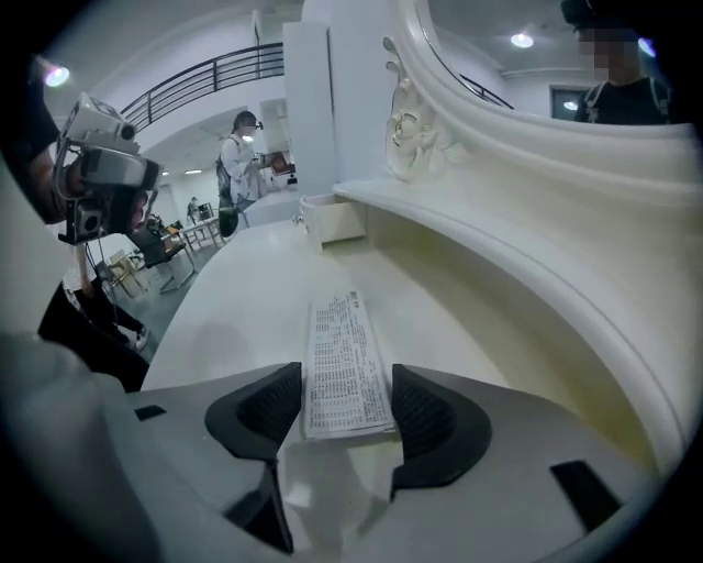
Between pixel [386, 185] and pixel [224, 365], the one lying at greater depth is pixel [386, 185].
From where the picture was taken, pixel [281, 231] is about 15.3 inches away.
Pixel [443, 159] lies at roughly 7.4 inches from the camera.
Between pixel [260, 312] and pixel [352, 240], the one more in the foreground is pixel [260, 312].
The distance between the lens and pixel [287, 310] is 6.6 inches.
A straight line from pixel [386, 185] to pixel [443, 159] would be 4.3 inches long.
